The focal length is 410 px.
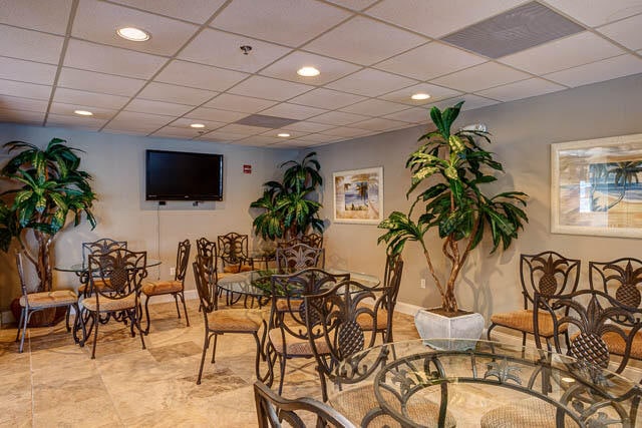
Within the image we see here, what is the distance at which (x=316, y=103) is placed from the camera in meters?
4.09

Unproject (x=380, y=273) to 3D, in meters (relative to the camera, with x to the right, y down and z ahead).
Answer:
(0.85, 0.84, 5.84)

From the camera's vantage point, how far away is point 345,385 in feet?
7.02

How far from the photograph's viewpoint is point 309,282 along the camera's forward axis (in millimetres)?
2822

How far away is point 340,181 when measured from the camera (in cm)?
647

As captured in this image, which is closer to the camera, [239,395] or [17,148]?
[239,395]

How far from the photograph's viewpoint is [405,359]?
233cm

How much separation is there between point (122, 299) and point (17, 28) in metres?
2.67

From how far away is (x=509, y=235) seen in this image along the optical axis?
3.81 meters

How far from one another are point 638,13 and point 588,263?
6.96ft

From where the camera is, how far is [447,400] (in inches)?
88.5

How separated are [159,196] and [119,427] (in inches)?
153

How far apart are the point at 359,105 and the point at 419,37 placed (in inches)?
66.6

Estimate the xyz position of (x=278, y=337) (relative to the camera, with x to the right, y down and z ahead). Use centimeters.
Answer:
(-31, 88, 295)

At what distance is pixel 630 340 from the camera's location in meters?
2.08

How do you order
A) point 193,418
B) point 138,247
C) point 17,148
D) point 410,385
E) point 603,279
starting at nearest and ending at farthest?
point 410,385 < point 193,418 < point 603,279 < point 17,148 < point 138,247

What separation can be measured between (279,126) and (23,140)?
317 centimetres

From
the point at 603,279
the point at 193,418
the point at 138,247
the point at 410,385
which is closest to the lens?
the point at 410,385

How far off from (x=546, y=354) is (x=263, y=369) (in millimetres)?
2262

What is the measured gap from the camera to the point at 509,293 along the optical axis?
4.15 meters

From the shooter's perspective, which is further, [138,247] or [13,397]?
[138,247]

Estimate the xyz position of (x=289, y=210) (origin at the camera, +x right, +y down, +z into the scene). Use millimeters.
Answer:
(-492, -47, 6422)

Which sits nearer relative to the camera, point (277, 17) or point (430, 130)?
point (277, 17)
